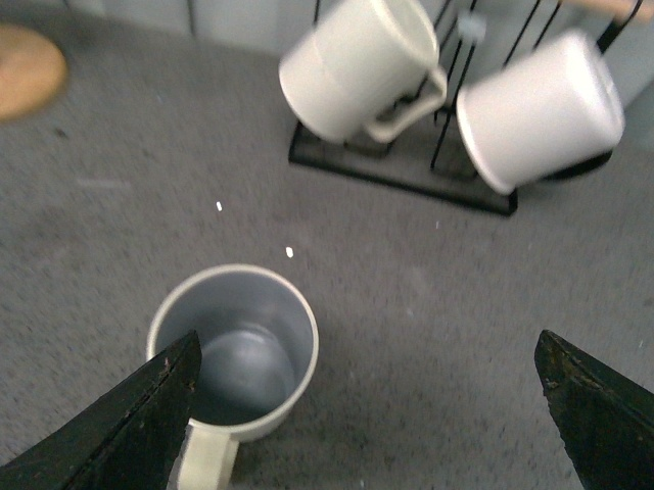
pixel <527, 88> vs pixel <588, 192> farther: pixel <588, 192>
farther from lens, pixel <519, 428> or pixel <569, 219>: pixel <569, 219>
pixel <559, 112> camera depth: 27 centimetres
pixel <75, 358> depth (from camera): 27 centimetres
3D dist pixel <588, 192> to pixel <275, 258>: 35 centimetres
